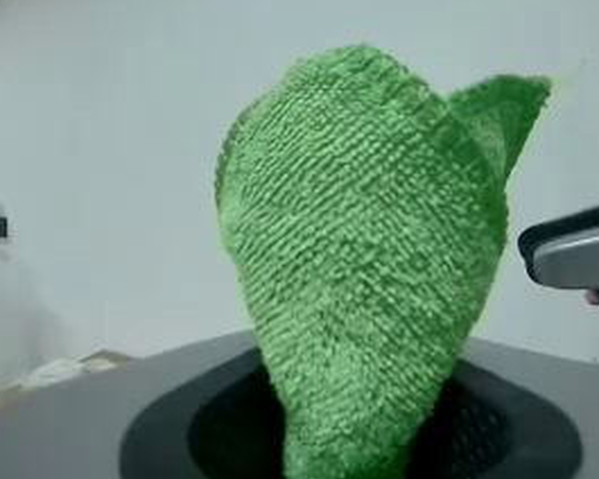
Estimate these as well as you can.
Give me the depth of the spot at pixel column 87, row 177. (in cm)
117.4 cm
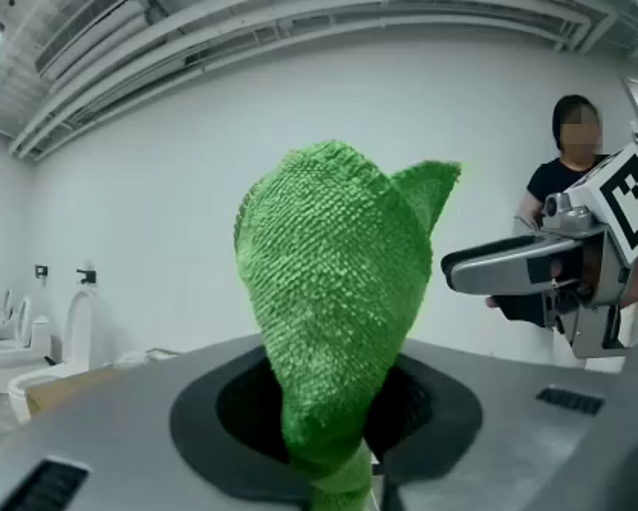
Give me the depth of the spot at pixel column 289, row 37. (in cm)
105.3 cm
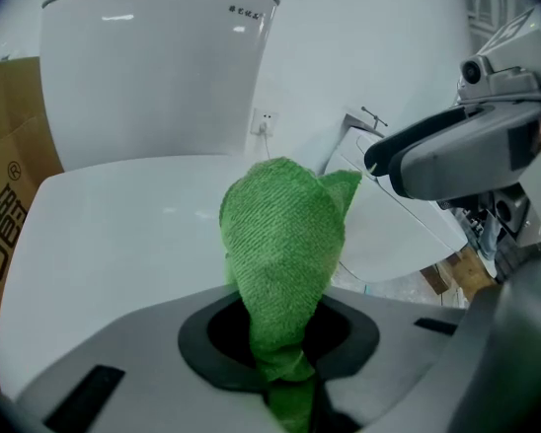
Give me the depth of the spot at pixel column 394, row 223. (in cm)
40.7 cm
